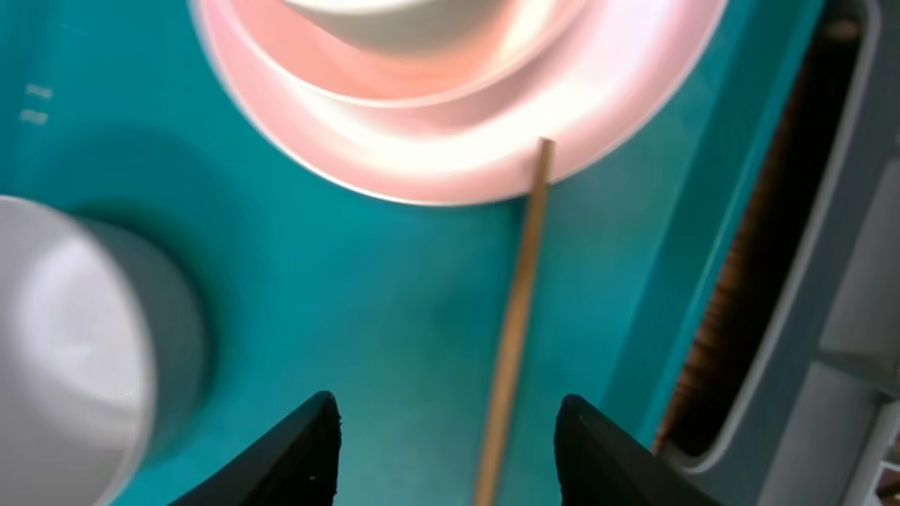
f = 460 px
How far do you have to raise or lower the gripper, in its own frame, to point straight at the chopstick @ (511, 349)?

3.7 cm down

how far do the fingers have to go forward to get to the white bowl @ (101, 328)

about 9.4 cm

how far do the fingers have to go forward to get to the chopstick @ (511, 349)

about 7.3 cm

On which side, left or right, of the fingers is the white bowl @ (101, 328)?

left

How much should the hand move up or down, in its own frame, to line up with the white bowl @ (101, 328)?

4.2 cm down

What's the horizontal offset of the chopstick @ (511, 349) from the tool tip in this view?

2.5 cm to the right

